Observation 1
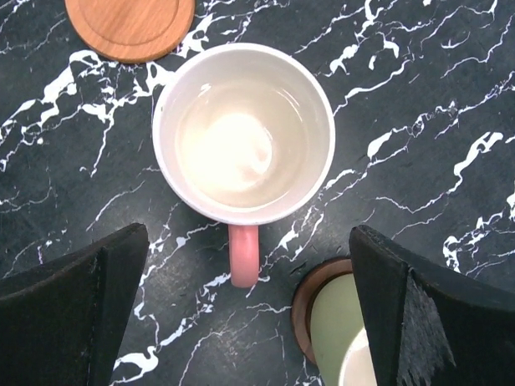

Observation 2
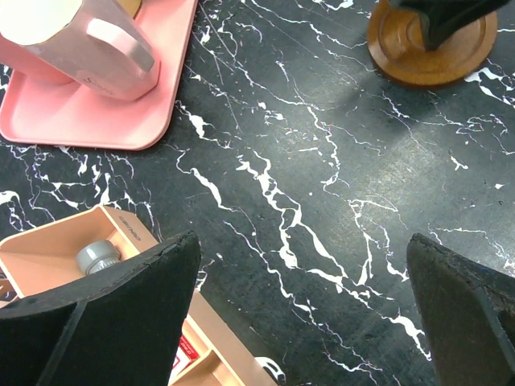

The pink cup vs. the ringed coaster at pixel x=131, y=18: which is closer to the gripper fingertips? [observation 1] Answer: pink cup
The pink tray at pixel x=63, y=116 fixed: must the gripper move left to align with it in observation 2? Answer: yes
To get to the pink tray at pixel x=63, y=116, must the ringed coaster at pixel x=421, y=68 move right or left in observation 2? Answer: left
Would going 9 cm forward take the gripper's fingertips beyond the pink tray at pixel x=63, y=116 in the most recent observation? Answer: no
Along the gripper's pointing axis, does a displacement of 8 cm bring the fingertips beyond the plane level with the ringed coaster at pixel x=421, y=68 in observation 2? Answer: no
